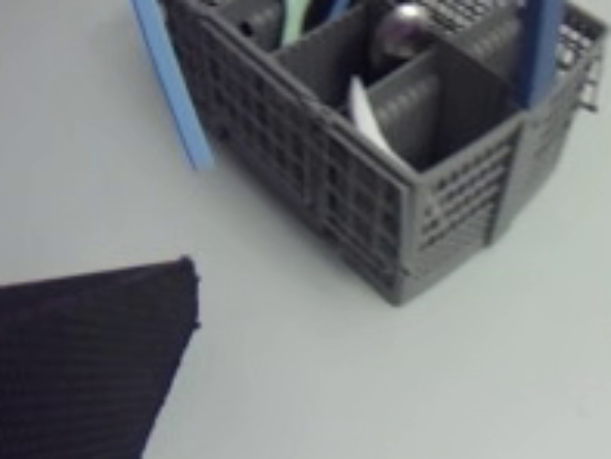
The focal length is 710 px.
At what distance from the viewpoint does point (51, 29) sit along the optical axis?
1.728 feet

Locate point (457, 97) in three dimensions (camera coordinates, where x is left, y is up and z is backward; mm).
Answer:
(-75, 65, -338)

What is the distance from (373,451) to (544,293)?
0.428ft

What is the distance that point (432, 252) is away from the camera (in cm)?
34.7

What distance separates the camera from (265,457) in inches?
13.24

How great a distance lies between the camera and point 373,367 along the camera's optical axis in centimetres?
36.1

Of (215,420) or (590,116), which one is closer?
(215,420)

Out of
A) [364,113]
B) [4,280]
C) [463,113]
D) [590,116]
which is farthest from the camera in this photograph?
[590,116]

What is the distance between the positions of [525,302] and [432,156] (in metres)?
0.096

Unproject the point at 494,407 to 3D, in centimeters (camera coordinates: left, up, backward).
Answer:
(-9.2, -9.3, -34.2)

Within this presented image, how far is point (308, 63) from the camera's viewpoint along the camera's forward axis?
0.359 m

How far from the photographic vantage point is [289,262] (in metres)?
0.399

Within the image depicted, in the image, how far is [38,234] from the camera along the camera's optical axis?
416 mm

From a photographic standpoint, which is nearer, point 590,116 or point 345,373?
point 345,373

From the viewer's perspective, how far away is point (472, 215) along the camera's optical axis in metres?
0.347

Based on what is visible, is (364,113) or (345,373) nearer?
(364,113)

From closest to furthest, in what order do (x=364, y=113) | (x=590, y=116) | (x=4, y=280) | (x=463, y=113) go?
(x=364, y=113)
(x=463, y=113)
(x=4, y=280)
(x=590, y=116)

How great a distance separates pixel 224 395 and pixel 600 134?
0.291m

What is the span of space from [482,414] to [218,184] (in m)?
0.206

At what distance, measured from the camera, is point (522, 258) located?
0.390 metres

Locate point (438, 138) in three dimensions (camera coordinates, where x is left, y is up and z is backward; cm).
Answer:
(-7.0, 4.8, -36.7)

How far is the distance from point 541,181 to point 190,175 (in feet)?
0.706

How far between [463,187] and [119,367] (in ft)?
0.839
